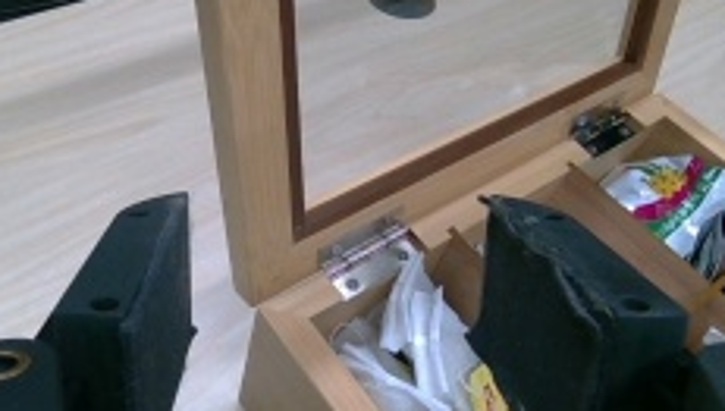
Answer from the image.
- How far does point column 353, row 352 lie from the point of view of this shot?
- 21.8cm.
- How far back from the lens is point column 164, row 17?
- 41.6cm.
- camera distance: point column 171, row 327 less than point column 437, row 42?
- Yes.
